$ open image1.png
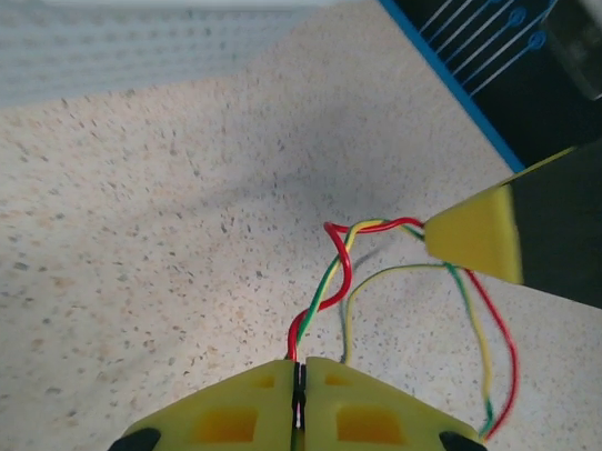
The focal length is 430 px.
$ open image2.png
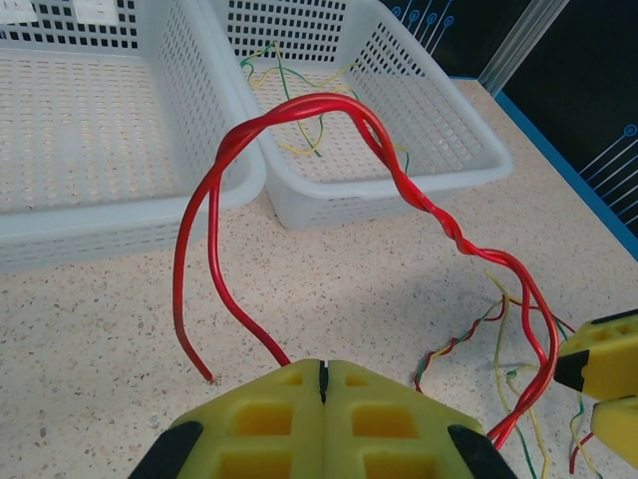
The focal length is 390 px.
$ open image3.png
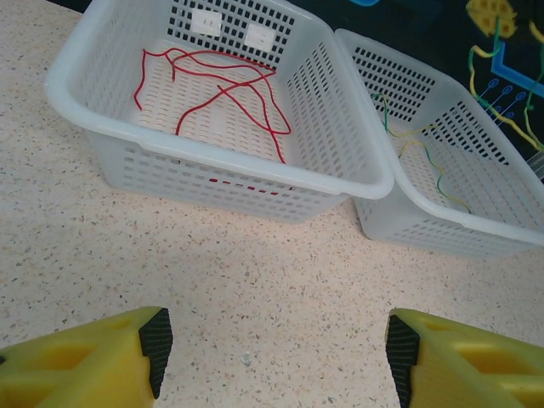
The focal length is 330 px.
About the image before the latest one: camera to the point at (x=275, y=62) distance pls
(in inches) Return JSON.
{"result_in": 21.1}

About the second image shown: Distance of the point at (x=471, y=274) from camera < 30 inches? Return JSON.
{"result": true}

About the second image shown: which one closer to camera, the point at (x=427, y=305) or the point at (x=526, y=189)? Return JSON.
{"result": "point at (x=427, y=305)"}

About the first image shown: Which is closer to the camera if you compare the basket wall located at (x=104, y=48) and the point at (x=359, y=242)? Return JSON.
{"result": "basket wall located at (x=104, y=48)"}

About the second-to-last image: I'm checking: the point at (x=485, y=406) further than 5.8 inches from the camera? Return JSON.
{"result": true}

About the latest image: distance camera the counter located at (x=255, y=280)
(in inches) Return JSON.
{"result_in": 11.5}

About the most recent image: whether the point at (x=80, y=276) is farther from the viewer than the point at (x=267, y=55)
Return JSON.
{"result": false}

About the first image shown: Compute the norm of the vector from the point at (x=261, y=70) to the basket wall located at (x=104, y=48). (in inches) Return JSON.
{"result_in": 6.4}

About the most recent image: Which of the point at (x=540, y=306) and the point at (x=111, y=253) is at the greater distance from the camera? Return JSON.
{"result": "point at (x=540, y=306)"}

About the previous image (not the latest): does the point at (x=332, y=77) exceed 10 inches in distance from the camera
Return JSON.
{"result": true}

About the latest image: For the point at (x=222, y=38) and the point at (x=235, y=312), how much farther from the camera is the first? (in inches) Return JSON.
{"result_in": 8.1}

